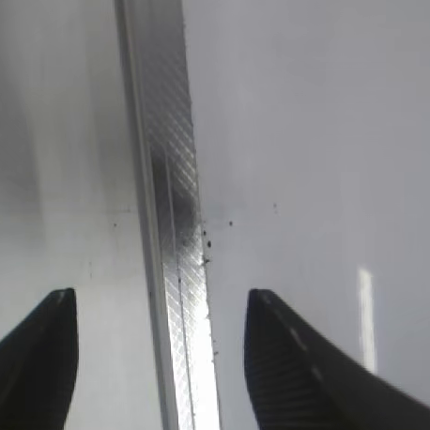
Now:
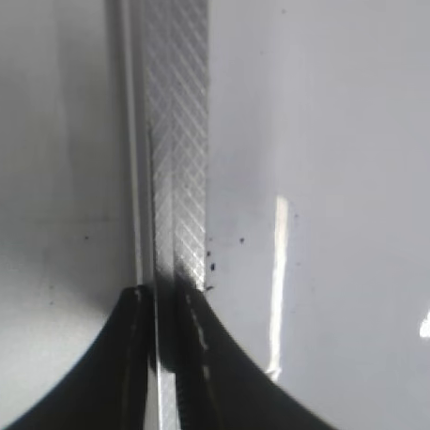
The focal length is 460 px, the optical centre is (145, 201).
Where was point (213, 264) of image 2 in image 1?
[209, 241]
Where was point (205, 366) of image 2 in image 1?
on the gripper
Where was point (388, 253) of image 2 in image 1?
[364, 243]
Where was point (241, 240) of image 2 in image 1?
[230, 223]
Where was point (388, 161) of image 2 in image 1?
[349, 165]
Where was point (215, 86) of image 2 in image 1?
[199, 110]
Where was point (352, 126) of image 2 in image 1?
[312, 137]
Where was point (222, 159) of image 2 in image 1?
[210, 161]
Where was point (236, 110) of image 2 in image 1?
[216, 126]
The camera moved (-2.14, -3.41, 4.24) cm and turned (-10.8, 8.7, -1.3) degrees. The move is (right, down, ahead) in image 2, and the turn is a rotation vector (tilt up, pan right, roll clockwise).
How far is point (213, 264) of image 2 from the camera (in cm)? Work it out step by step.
In image 1: (209, 241)
Lens distortion: small
With the camera's turn undone = (209, 241) rotated by (10.8, -8.7, 1.3) degrees = (139, 155)
Parallax in y = 155 - 264 = -109 px
Pixels from centre = 155 - 201 = -46 px
Depth = (focal length * move down - pixels from centre * move ahead) / parallax = (460 * (-3.41) - (-46) * 4.24) / (-109) = (-1568.6 - (-195.04)) / (-109) = -1373.56 / (-109) = 12.6 cm
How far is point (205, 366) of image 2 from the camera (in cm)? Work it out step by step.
In image 1: it moves with the camera, so can't triangulate
Estimated depth ≈ 8.1 cm
